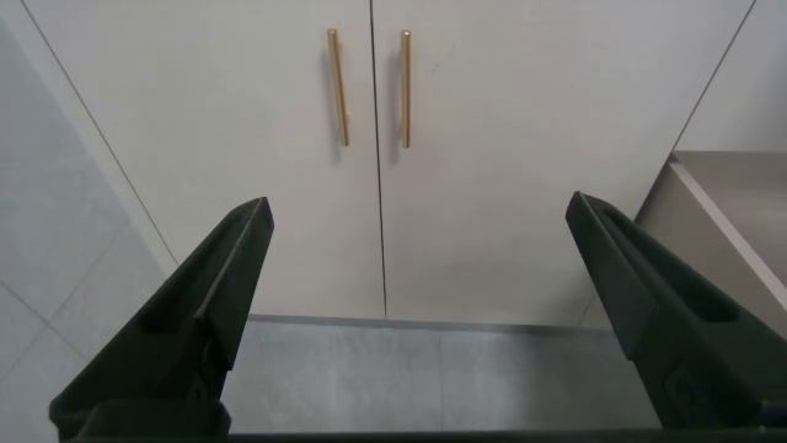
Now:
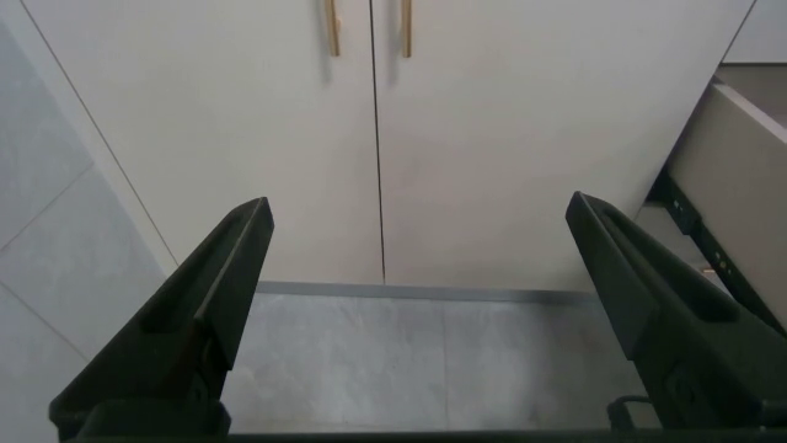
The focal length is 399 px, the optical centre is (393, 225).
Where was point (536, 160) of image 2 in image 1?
[521, 219]
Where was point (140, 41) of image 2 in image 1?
[175, 127]
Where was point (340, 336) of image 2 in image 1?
[345, 364]
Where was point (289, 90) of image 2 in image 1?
[303, 165]
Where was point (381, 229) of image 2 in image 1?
[383, 273]
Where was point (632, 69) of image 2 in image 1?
[601, 150]
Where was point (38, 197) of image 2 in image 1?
[84, 257]
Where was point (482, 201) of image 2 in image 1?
[473, 251]
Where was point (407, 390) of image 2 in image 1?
[407, 415]
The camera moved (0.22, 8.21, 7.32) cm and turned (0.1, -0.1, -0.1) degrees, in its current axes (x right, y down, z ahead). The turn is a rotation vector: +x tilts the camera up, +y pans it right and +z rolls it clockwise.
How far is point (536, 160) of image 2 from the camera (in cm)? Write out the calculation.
In image 1: (521, 219)
Lens distortion: small
Corrected for the turn = (521, 219) rotated by (-0.1, 0.1, 0.1) degrees = (522, 220)
Shift in y = 220 - 160 = 60 px
Pixels from centre = 220 - 225 = -5 px
Depth = (focal length * move down - pixels from centre * move ahead) / shift = (399 * 8.21 - (-5) * 7.32) / 60 = (3275.79 - (-36.6)) / 60 = 3312.39 / 60 = 55.2 cm
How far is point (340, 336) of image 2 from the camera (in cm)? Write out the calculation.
In image 1: (345, 364)
Lens distortion: small
Corrected for the turn = (345, 364) rotated by (-0.1, 0.1, 0.1) degrees = (345, 365)
Shift in y = 365 - 336 = 29 px
Pixels from centre = 365 - 225 = 140 px
Depth = (focal length * move down - pixels from centre * move ahead) / shift = (399 * 8.21 - 140 * 7.32) / 29 = (3275.79 - 1024.8) / 29 = 2250.99 / 29 = 77.6 cm
